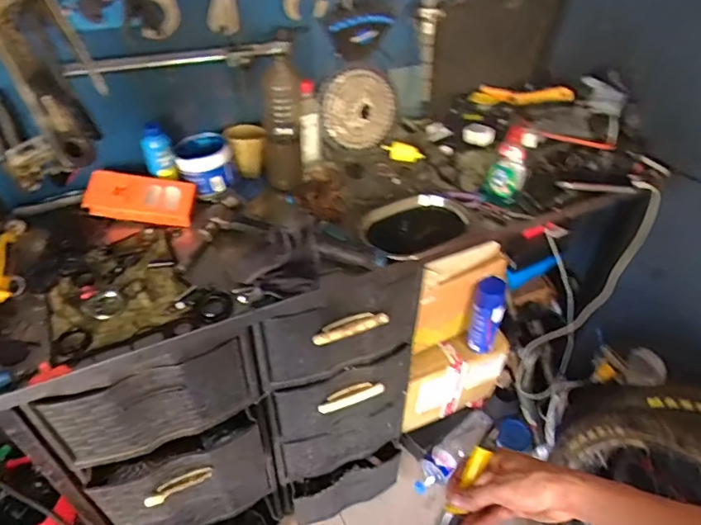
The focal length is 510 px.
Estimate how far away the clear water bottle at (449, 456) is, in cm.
147.0
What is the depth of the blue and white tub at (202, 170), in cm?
99.7
